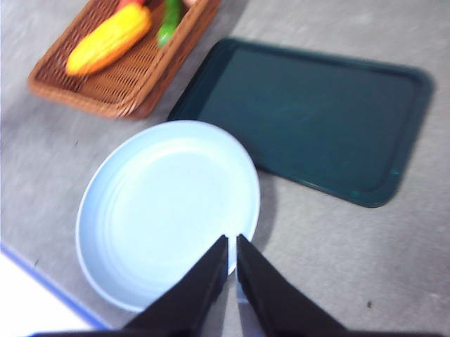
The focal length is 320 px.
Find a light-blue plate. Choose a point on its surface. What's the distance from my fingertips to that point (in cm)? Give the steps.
Where the fingertips would meet: pixel (233, 243), depth: about 12.3 cm
Light-blue plate: pixel (177, 187), depth: about 35.6 cm
Forward = object depth - fingertip depth = 35.6 - 12.3 = 23.3 cm
Right of the fingertips: about -6.1 cm
Down from the fingertips: about -0.7 cm
Straight-line distance = sqrt(forward^2 + right^2 + down^2) = sqrt(23.3^2 + (-6.1)^2 + (-0.7)^2) = 24.1 cm
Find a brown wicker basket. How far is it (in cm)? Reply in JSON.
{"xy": [122, 86], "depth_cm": 44.5}
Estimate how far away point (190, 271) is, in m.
0.091
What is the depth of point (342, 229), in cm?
28.6
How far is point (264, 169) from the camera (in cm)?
33.2
